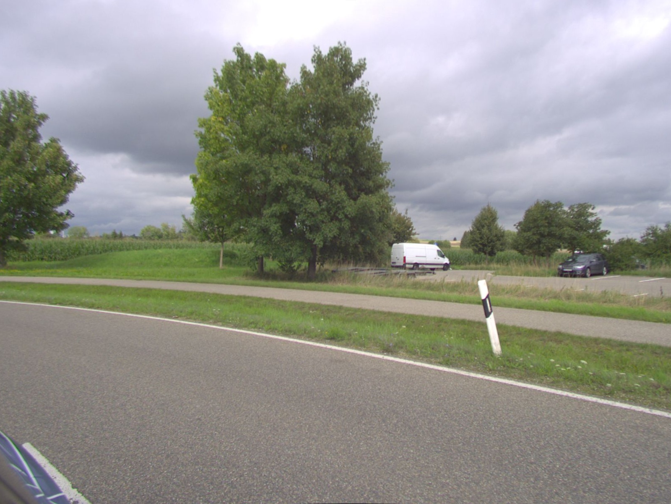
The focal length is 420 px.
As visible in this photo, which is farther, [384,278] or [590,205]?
[590,205]

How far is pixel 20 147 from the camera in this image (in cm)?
2587

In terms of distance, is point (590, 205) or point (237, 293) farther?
point (590, 205)

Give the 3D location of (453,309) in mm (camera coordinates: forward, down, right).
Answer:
(10693, 1434, 3049)

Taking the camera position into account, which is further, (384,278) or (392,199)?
(392,199)

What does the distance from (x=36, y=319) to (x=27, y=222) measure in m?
25.1

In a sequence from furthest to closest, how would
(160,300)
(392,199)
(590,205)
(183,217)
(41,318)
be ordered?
(590,205), (183,217), (392,199), (160,300), (41,318)

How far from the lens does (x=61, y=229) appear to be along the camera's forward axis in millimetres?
28511

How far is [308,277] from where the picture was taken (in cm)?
2018

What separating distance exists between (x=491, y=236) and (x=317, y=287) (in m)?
34.3

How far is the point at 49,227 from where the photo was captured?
2768 cm

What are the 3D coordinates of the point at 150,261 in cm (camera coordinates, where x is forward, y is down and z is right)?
(3242, 66, -1397)

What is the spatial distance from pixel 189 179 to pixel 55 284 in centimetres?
763

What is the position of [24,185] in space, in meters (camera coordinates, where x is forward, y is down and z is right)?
(25.71, -3.82, -18.43)

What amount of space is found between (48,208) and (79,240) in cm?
2238

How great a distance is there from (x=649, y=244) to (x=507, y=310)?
54188 millimetres

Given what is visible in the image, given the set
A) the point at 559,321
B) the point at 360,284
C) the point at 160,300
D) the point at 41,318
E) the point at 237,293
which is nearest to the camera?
the point at 559,321

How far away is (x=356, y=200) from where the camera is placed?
19246mm

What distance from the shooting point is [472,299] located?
11989mm

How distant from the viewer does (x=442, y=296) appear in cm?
1285

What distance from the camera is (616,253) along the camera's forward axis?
92.1 feet

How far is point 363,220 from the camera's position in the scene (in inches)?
763

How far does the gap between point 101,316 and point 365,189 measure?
1274 cm
